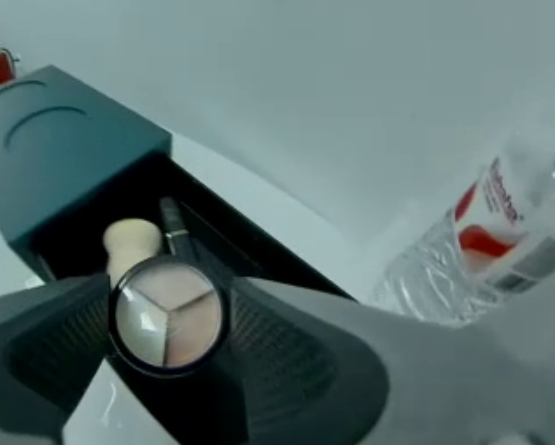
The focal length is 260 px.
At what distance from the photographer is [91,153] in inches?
6.37

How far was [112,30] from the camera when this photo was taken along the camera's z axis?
26.5 centimetres

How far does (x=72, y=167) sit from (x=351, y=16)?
224 mm

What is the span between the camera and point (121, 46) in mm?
276

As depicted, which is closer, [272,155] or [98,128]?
[98,128]

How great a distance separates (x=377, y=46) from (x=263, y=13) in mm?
91

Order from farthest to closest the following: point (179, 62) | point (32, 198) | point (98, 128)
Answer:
point (179, 62) → point (98, 128) → point (32, 198)

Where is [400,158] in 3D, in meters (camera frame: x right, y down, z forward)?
(0.090, -0.041, 0.196)

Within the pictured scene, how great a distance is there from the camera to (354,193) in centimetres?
23.6

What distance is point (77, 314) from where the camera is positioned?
6.8 centimetres

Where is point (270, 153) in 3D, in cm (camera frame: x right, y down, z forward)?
(-0.5, -6.6, 26.0)

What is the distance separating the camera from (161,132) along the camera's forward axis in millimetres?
194

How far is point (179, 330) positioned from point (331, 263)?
0.176m

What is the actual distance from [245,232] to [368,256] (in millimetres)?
127

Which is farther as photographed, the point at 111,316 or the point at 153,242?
the point at 153,242

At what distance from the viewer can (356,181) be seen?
8.95 inches

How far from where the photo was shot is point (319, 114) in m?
0.207

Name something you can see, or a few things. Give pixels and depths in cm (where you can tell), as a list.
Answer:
- red label [499,214]
- thin dark pencil [177,221]: 20.2 cm
- beige sponge [128,237]: 16.3 cm
- round makeup compact [168,323]: 10.0 cm
- open drawer [210,232]: 22.3 cm
